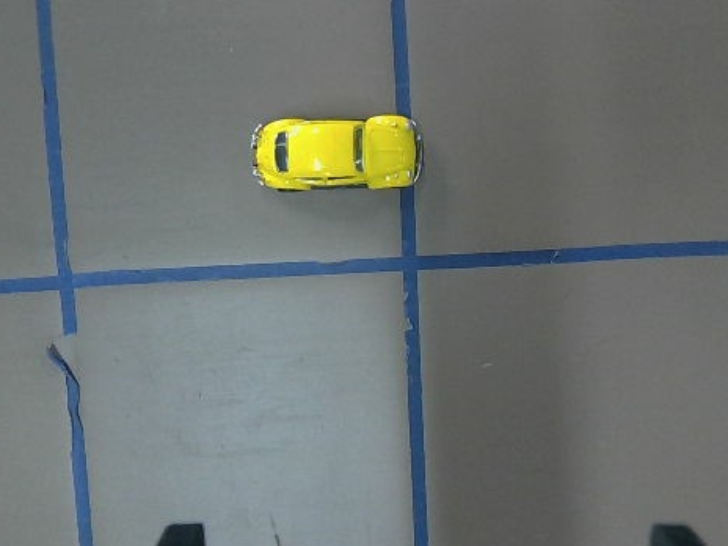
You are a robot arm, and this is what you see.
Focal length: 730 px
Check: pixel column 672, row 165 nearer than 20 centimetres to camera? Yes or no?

No.

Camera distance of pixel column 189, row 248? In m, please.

0.509 metres.

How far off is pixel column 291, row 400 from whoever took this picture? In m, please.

0.515 metres.

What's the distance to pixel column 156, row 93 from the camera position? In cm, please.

Maybe 50.2 centimetres.

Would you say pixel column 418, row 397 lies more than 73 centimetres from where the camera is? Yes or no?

No.

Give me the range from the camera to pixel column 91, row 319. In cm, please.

I'd say 51.3 centimetres.

